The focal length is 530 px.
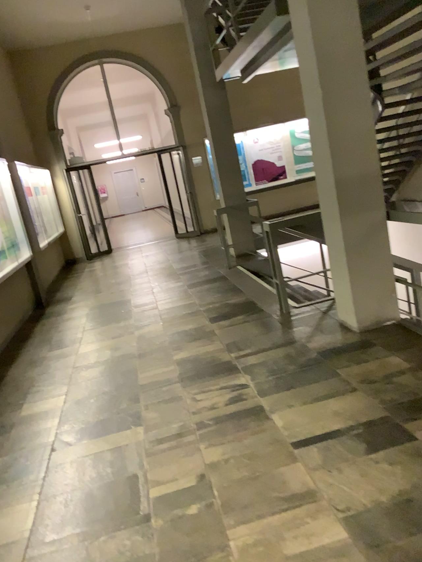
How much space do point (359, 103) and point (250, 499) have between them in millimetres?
2794

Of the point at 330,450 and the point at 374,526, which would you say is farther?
the point at 330,450

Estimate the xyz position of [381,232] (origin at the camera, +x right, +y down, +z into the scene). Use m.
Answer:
(1.33, -0.38, 4.07)

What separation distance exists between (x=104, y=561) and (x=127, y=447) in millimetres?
960

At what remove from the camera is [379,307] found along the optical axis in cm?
418

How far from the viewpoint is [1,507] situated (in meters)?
2.78

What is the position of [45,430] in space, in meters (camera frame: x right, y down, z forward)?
(-1.13, 1.02, 3.60)

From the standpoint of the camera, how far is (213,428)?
3.13 m

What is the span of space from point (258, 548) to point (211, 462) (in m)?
0.72

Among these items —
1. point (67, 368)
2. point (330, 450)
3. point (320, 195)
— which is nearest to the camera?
point (330, 450)

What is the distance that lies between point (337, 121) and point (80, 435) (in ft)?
9.31

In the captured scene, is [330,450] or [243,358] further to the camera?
[243,358]

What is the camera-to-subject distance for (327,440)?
274 centimetres

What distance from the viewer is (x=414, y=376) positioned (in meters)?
3.25

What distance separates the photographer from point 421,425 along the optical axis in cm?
269

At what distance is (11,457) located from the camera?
3318 mm

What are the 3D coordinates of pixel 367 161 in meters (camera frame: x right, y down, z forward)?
(1.16, -0.89, 3.87)

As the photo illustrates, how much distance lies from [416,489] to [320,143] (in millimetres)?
2578

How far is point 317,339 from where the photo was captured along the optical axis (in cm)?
418

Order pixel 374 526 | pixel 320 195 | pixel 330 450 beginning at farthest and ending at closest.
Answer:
pixel 320 195, pixel 330 450, pixel 374 526

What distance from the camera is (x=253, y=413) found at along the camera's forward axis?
3214 mm

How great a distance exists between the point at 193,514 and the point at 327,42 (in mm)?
3197
